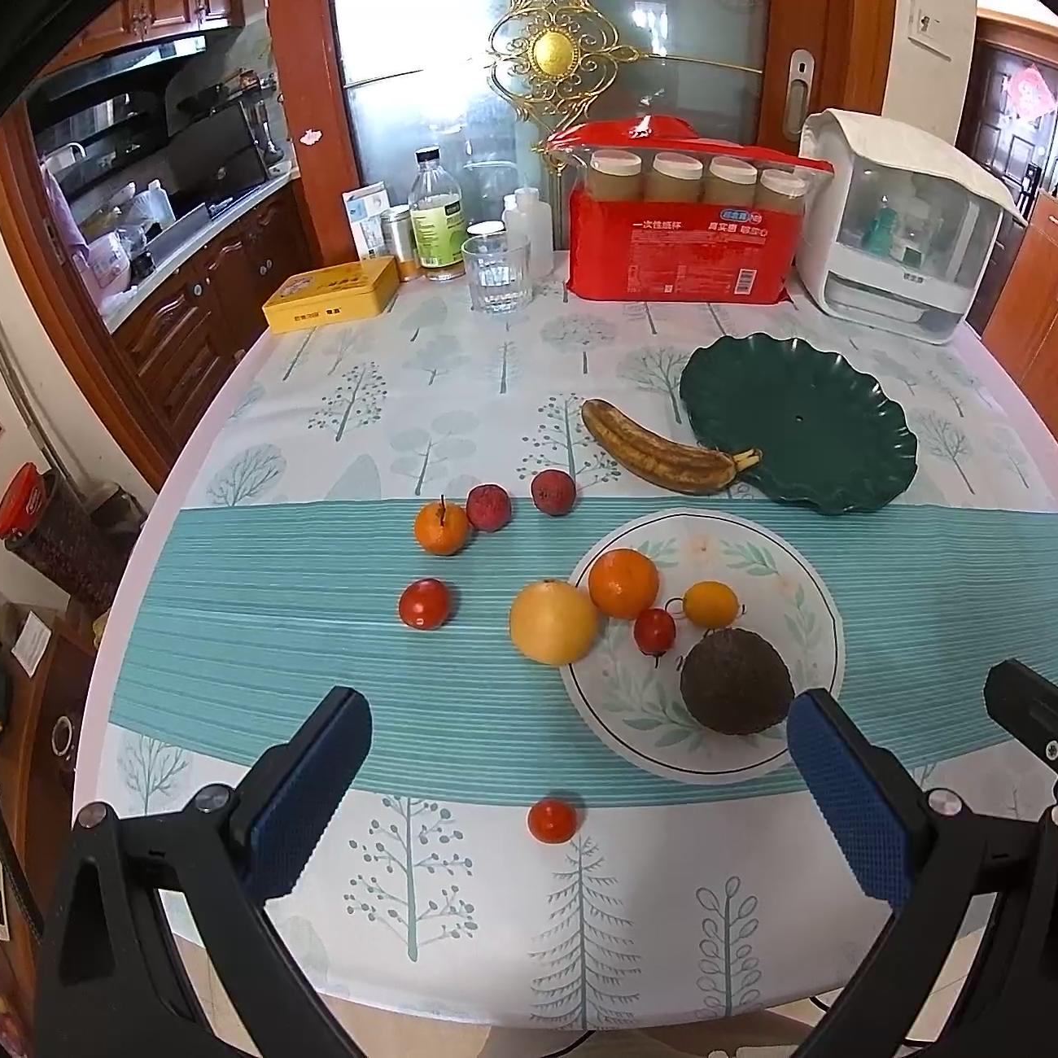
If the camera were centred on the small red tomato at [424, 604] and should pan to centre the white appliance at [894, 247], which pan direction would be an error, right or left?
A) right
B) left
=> B
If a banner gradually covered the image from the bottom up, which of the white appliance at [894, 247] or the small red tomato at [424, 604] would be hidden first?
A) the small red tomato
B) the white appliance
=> A
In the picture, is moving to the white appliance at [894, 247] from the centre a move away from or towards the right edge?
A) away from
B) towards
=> B
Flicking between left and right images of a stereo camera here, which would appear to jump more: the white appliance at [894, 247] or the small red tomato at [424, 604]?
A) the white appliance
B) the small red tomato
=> B
